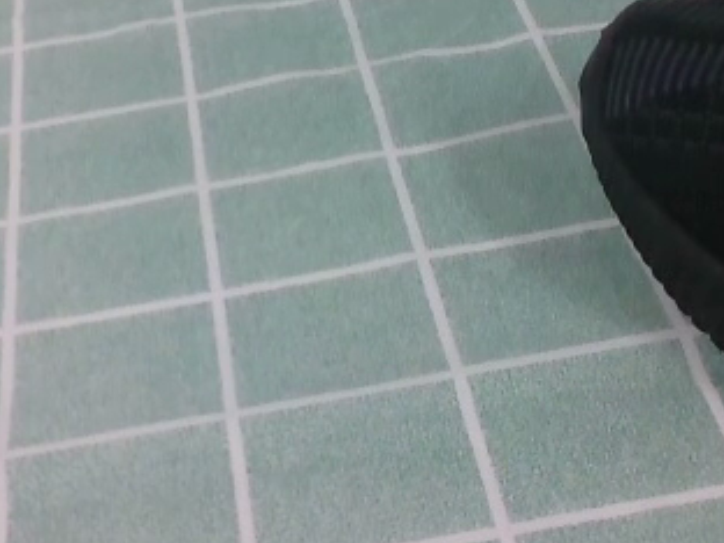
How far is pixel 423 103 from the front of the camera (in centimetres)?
36.1

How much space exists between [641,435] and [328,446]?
0.201ft

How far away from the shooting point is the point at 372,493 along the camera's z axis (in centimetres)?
27.1

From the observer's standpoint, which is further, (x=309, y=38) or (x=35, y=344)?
(x=309, y=38)

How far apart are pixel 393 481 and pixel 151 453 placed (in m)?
0.050

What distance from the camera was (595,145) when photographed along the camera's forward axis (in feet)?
0.988

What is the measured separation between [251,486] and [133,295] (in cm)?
6.4

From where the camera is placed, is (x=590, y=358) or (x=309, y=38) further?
(x=309, y=38)

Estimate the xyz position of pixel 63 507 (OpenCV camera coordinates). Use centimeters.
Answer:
(-5.8, 4.6, 27.4)

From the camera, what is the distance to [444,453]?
0.276m

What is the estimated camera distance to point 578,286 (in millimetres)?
307

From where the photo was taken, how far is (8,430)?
0.953 ft

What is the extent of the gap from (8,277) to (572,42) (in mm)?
160

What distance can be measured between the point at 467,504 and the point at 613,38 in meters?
0.106

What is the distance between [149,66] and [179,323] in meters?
0.103

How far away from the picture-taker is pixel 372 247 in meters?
0.322

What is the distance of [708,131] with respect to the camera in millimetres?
278

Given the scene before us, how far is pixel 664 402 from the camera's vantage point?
281 mm

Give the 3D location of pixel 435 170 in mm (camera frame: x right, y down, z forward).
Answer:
(18, -25, 341)

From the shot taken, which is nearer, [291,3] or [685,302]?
[685,302]

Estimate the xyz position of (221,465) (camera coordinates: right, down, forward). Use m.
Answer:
(-0.028, 0.039, 0.279)
